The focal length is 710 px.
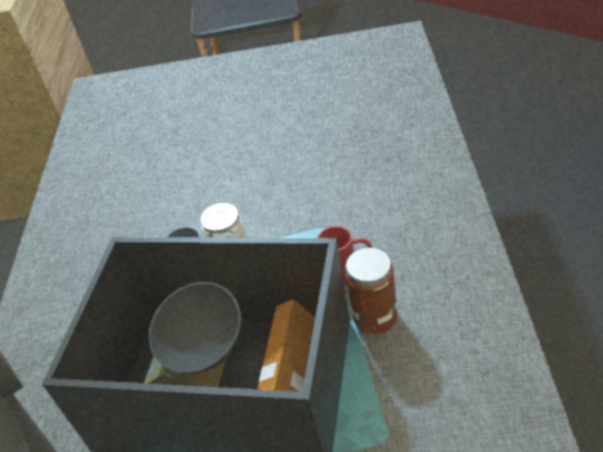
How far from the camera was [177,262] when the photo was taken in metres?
1.253

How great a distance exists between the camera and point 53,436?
4.056 feet

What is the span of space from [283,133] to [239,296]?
1.937 ft

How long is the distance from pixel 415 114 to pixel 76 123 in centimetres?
91.7

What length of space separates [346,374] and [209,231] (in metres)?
0.385

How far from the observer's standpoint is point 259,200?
1594mm

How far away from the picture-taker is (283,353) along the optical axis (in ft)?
3.833

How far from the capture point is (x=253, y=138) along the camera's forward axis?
176.5cm

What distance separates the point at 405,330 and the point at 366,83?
0.808 metres

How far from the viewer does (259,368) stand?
126.6cm

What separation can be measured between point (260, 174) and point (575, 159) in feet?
4.729

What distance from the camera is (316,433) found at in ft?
3.335

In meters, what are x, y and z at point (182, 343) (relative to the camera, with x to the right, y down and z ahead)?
(-0.199, 0.197, 1.186)

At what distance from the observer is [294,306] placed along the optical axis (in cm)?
123.9

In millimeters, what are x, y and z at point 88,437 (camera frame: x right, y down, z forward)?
(-342, 340, 1145)

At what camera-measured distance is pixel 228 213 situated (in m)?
1.398

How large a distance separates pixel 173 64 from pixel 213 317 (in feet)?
3.652

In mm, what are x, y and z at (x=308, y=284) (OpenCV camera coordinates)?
(12, 101, 1239)
